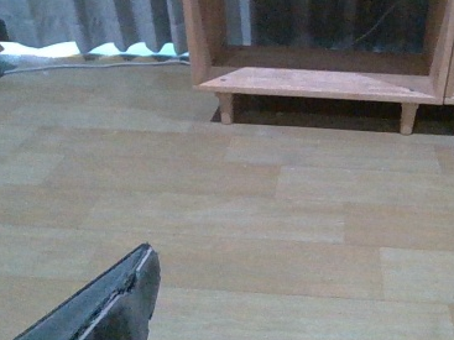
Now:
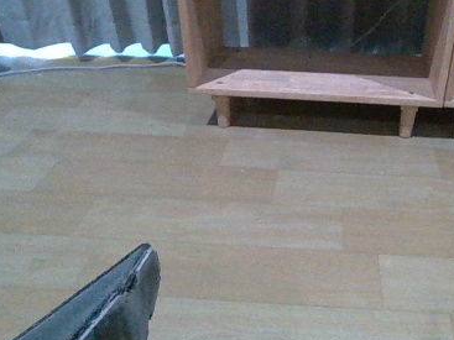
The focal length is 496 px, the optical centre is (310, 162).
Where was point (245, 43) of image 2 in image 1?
[248, 42]
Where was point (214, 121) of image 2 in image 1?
[218, 118]
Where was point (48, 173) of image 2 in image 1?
[55, 168]
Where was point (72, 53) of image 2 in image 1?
[76, 52]
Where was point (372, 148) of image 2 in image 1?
[374, 145]
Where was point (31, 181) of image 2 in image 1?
[38, 175]
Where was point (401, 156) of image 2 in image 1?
[402, 152]
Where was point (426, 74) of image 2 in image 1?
[426, 72]
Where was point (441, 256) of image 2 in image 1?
[440, 249]
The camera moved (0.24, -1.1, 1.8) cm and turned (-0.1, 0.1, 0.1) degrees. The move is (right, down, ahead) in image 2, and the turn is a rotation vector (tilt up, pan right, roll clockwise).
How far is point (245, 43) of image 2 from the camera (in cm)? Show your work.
Same point in image 1: (248, 42)
Lens distortion: small
Without the rotation = (248, 42) rotated by (0.1, -0.1, -0.1) degrees = (247, 41)
Parallax in x = 247 - 245 = 2 px, too small to triangulate
Depth by eye ≈ 146.0 cm
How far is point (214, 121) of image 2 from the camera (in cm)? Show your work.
Same point in image 1: (218, 118)
Lens distortion: small
Without the rotation = (218, 118) rotated by (0.1, -0.1, -0.1) degrees = (217, 117)
Parallax in y = 117 - 121 = -4 px, too small to triangulate
Depth by eye ≈ 125.7 cm
